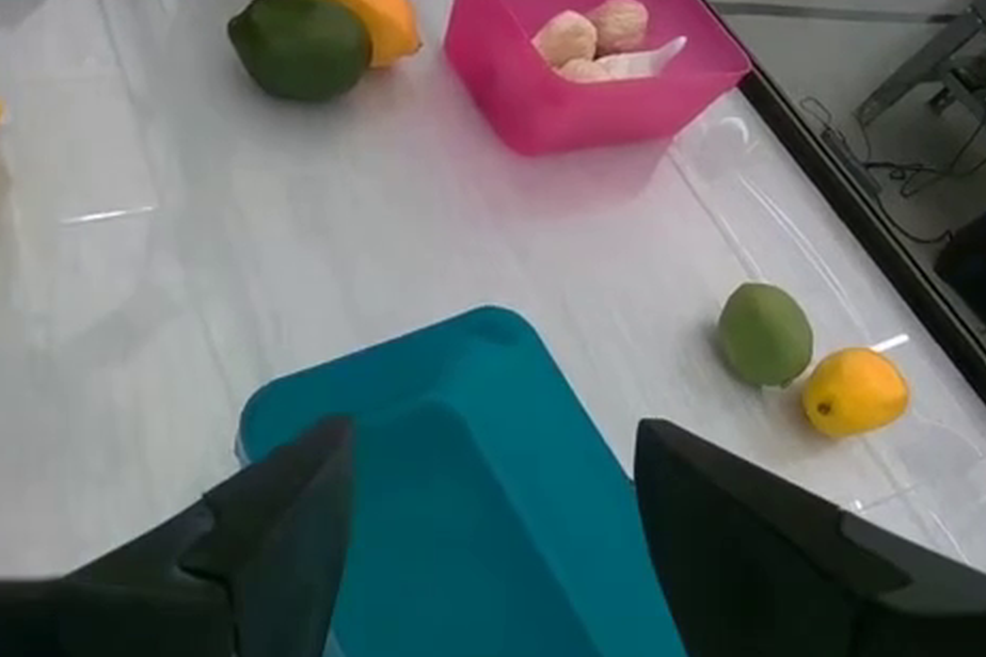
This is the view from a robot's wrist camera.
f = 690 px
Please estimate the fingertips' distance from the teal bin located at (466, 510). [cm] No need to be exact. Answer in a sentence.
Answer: Distance is 20 cm.
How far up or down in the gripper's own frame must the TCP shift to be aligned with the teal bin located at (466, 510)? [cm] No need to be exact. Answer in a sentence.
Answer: Go 13 cm down.
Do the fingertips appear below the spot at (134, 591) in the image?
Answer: No.
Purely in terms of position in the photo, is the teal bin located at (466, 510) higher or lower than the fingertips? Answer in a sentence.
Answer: The teal bin located at (466, 510) is lower in the photo.
